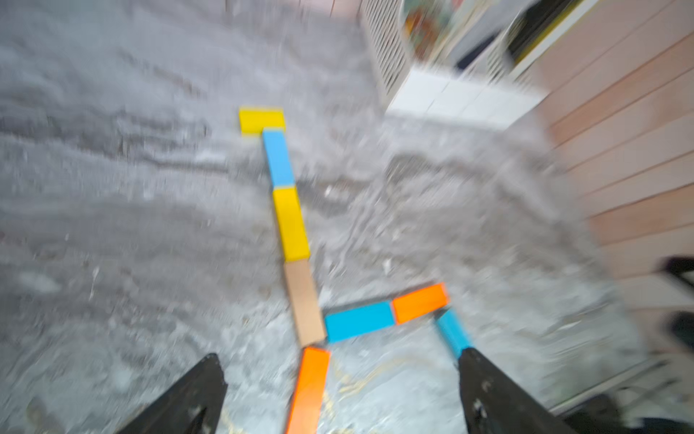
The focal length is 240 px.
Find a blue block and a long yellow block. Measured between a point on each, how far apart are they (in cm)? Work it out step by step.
Blue block: at (358, 321), depth ≈ 29.1 cm
Long yellow block: at (287, 208), depth ≈ 30.6 cm
Offset across the image ≈ 15.4 cm
Depth offset = 30.6 - 29.1 = 1.5 cm
Straight-line distance = √(offset across the image² + depth offset²) = √(15.4² + 1.5²) = 15.5 cm
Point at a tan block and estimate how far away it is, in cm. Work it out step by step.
Pixel: (309, 324)
Edges: (291, 305), (317, 299)
Size in pixels = √((317 - 291)² + (305 - 299)²) = 27 px
Real size ≈ 2.9 cm
Distance from the camera = focal length · real size / size in pixels = 240 · 2.9 / 27 = 25.8 cm
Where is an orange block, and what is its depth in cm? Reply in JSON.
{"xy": [425, 300], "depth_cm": 33.0}
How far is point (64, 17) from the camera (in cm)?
31.1
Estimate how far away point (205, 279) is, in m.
0.27
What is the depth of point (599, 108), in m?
0.54
